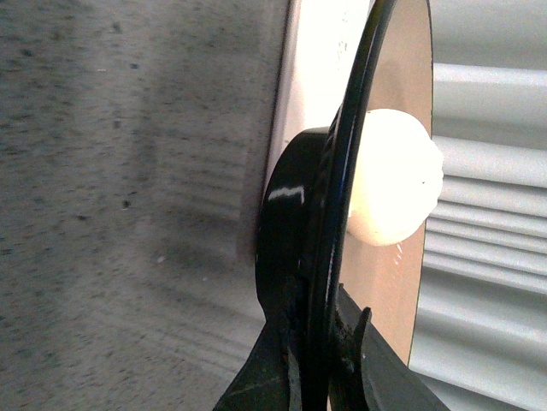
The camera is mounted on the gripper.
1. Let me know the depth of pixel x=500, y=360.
21.3 inches
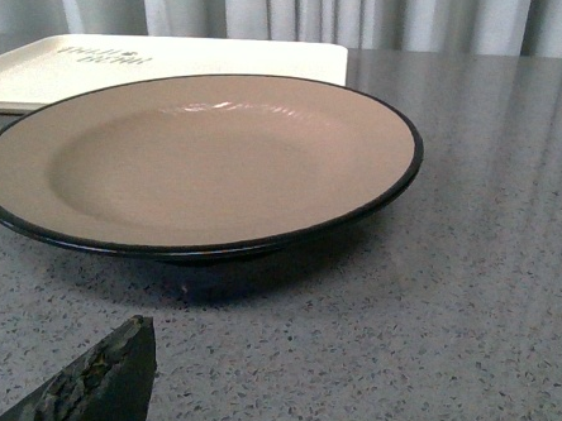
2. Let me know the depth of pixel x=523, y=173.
13.4 inches
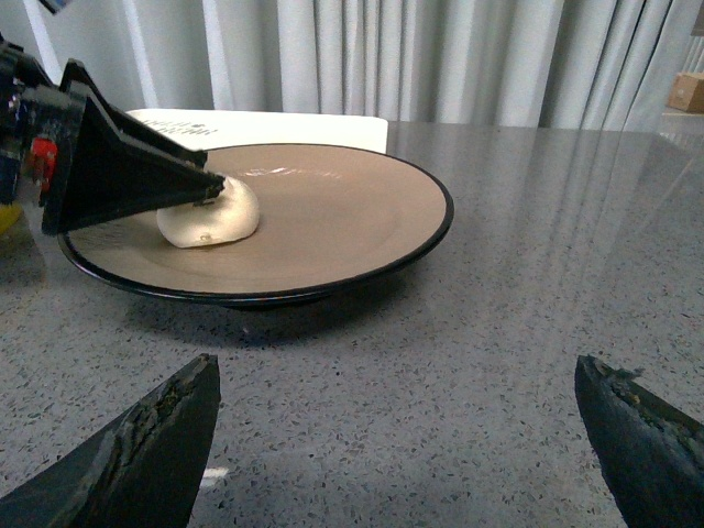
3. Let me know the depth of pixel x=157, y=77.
26.7 inches
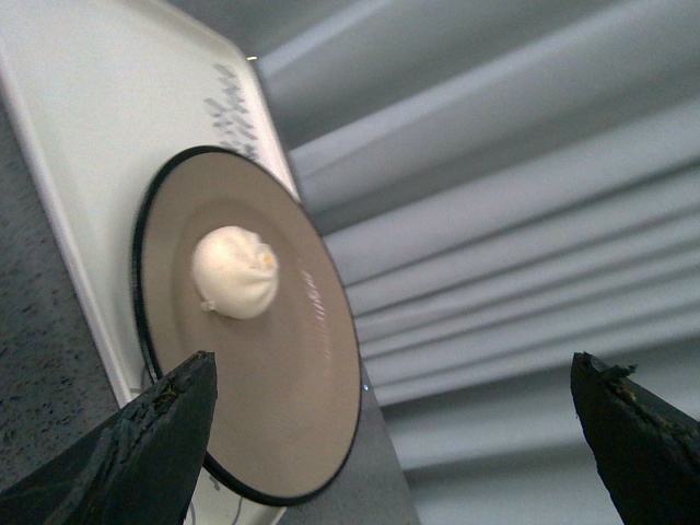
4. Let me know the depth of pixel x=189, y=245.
9.9 inches
